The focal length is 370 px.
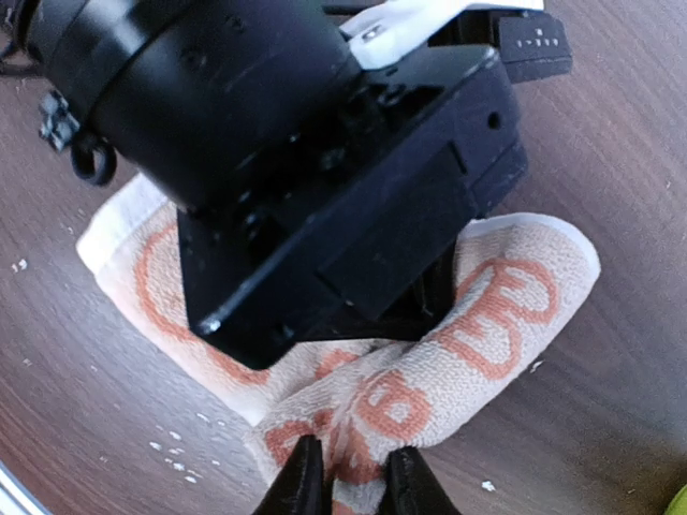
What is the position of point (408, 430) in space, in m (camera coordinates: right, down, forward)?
(0.016, 0.047, 0.088)

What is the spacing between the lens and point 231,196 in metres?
0.065

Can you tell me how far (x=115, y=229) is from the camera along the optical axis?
0.377ft

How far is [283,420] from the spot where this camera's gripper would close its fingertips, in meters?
0.031

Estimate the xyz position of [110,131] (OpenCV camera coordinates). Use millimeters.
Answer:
(-45, -23, 55)

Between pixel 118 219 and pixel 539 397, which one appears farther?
pixel 539 397

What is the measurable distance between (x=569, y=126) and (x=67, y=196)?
26.8 cm

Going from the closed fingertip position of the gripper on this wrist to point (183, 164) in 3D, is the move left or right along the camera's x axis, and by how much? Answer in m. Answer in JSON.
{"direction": "left", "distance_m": 0.032}

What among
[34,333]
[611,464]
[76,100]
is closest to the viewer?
[76,100]

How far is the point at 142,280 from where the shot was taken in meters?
0.116

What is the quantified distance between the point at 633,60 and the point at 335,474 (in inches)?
12.11

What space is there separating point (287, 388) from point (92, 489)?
0.138 meters

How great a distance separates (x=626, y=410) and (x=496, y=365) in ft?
0.513

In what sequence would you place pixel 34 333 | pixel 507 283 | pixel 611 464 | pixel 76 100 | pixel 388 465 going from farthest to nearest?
pixel 611 464 > pixel 34 333 > pixel 507 283 > pixel 388 465 > pixel 76 100

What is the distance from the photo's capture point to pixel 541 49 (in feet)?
0.298

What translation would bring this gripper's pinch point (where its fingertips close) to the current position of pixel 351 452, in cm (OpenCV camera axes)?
(-0.1, -0.2, -0.4)

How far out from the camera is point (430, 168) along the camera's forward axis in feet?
0.165

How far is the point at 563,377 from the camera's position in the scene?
0.528ft

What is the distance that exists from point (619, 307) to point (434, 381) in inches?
5.90

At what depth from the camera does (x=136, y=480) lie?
136mm

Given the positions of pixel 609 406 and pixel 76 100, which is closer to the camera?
pixel 76 100

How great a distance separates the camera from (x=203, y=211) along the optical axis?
0.230 ft

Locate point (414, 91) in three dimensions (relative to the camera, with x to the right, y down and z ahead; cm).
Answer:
(1.0, -2.6, 5.3)

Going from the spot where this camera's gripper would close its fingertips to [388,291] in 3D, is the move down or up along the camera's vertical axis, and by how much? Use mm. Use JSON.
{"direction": "up", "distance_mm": 49}

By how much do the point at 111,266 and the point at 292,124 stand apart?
0.098 m

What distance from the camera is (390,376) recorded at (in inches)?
3.88

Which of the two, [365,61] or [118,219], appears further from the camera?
[118,219]
